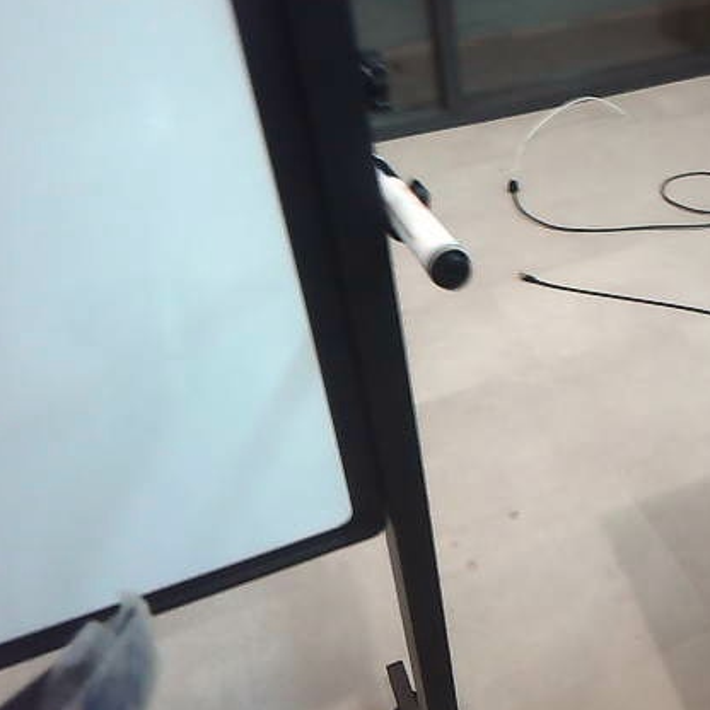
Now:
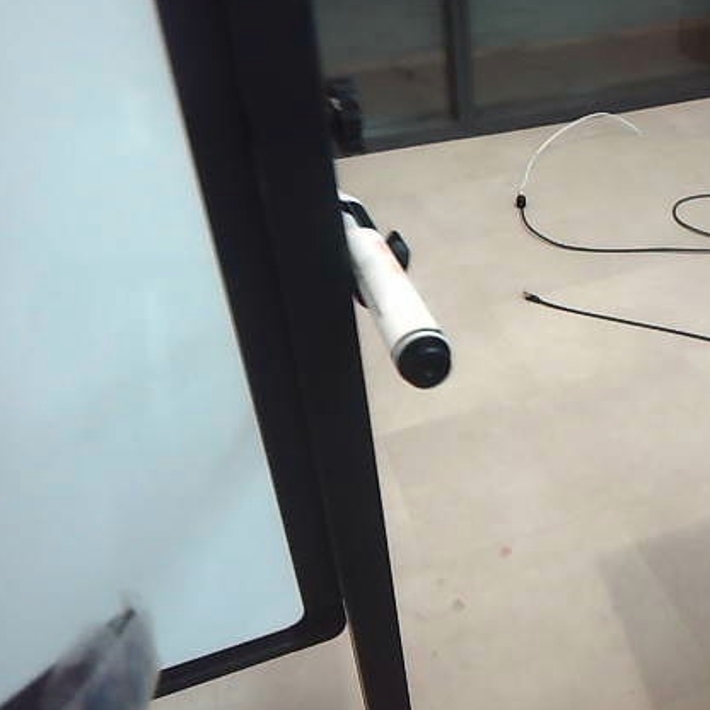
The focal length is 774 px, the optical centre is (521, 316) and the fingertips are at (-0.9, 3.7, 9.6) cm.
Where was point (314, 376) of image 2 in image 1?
[359, 297]
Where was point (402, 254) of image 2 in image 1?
[424, 196]
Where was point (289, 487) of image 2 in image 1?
[339, 398]
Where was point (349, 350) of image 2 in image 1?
[385, 275]
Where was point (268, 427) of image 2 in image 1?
[322, 343]
